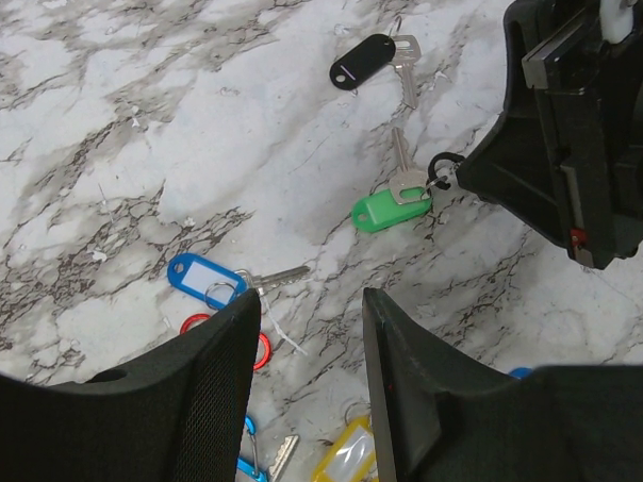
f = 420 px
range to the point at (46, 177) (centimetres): 25.7
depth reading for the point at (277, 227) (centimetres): 24.8
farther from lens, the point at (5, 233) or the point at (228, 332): point at (5, 233)
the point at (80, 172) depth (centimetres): 25.8
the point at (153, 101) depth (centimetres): 26.8
